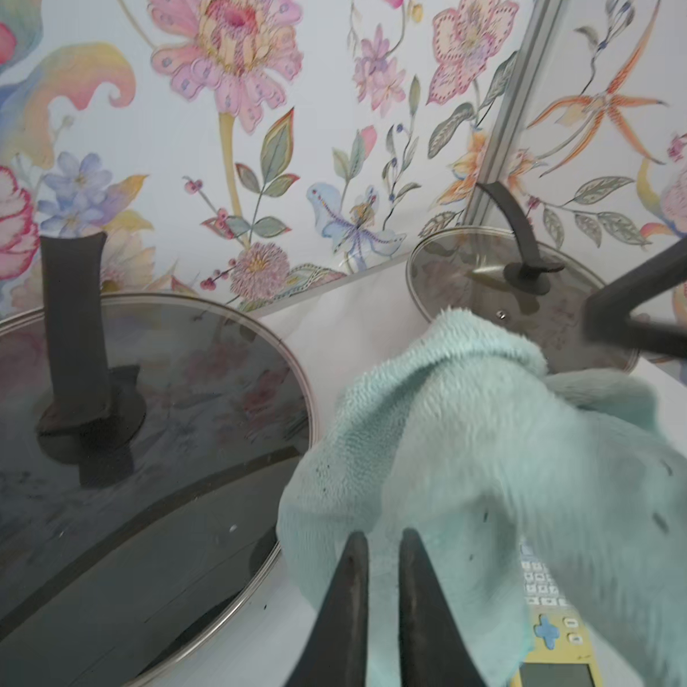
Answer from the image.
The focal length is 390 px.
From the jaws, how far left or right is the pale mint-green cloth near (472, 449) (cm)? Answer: right 2.4
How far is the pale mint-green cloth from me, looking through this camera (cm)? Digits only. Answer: 10.5
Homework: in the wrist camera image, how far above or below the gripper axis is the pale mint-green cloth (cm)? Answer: up 1.4
